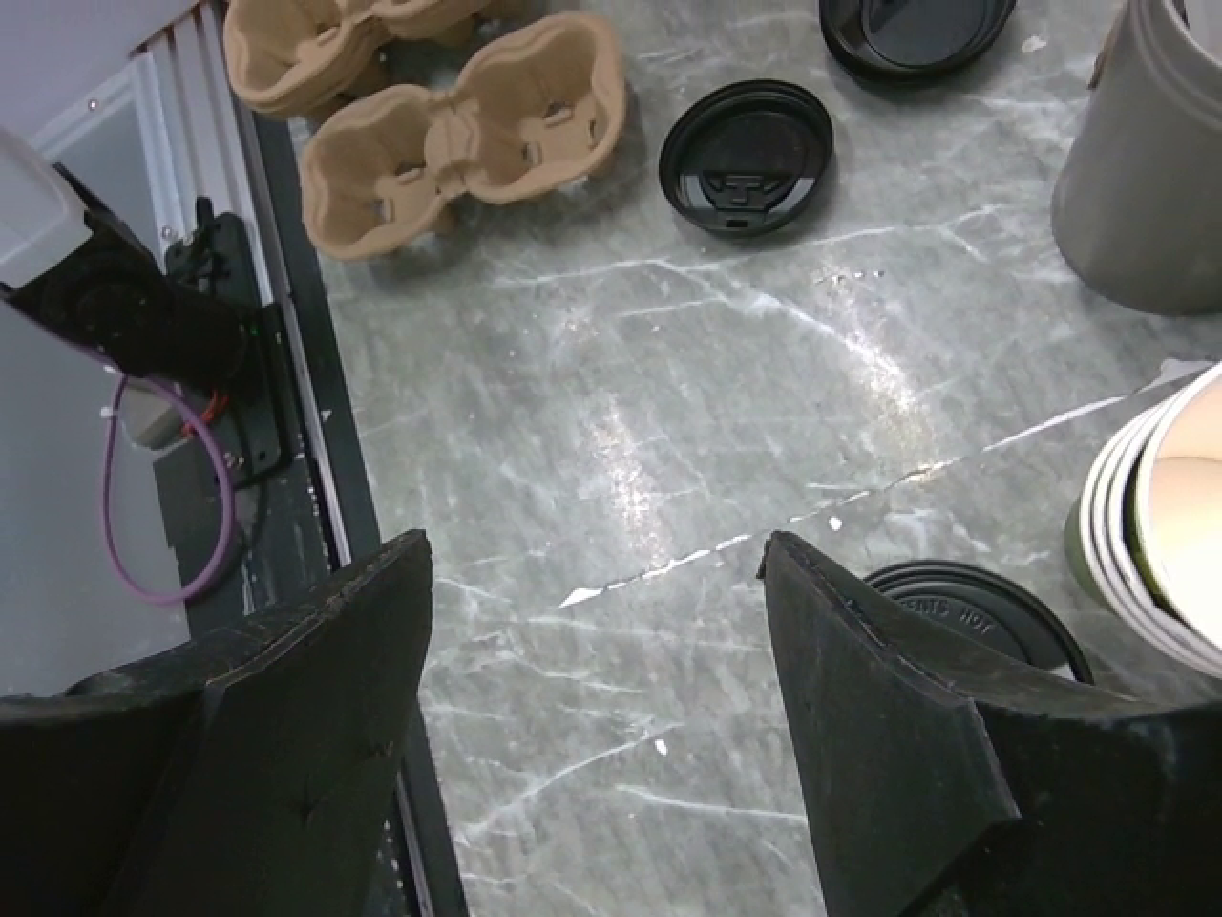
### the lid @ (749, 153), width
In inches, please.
3.4 in

